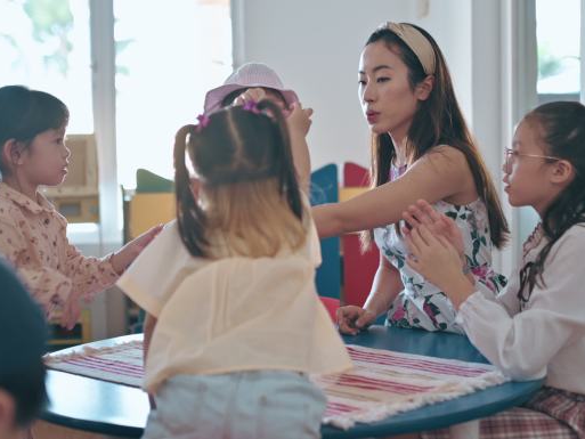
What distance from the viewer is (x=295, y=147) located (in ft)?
5.27

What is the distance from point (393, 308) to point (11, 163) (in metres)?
0.87

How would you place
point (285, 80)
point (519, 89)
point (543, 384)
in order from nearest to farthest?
point (543, 384) < point (519, 89) < point (285, 80)

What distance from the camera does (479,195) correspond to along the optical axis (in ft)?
6.45

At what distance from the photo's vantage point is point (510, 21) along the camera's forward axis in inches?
170

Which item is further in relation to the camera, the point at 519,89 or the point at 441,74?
the point at 519,89

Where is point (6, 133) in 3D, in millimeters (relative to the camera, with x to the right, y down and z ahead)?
(-584, -175, 1874)

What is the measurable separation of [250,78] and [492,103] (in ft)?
8.17

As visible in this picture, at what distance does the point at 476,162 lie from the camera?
195 centimetres

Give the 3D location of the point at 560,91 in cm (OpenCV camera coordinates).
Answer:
(120, -57, 411)

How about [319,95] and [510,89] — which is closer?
[510,89]

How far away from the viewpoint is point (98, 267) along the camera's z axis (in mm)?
1963

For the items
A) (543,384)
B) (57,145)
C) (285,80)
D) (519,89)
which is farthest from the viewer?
(285,80)

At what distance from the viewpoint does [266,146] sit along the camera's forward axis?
1.23 metres

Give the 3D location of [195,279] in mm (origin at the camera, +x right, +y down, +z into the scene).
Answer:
(-125, 78, 1185)

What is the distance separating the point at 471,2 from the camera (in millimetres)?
4465

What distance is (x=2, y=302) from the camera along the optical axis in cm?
67

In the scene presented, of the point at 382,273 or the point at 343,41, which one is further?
the point at 343,41

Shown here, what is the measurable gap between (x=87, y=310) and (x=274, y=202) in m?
3.85

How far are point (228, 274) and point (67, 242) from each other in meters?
0.87

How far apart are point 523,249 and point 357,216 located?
13.4 inches

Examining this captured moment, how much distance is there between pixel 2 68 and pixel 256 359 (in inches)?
176

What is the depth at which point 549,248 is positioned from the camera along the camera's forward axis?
156cm
